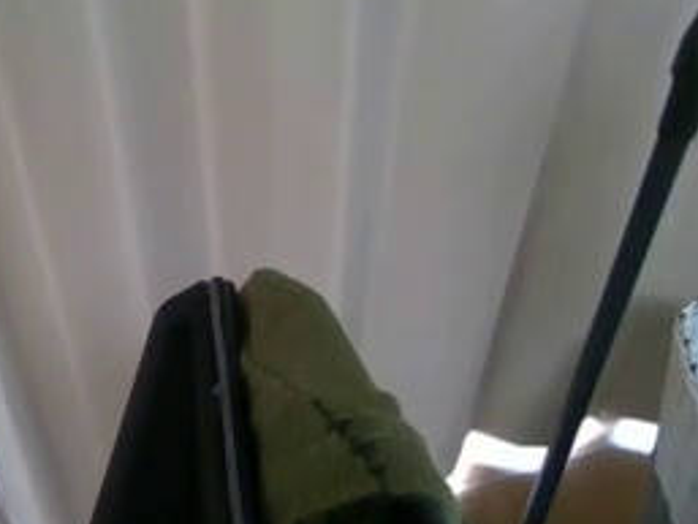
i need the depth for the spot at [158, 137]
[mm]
around 710 mm
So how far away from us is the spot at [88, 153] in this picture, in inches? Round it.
around 27 in
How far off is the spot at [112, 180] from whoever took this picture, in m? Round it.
around 0.70 m
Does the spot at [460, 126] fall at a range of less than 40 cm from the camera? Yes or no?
no
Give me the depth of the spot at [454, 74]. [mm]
around 835 mm
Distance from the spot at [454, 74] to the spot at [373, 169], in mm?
around 106 mm
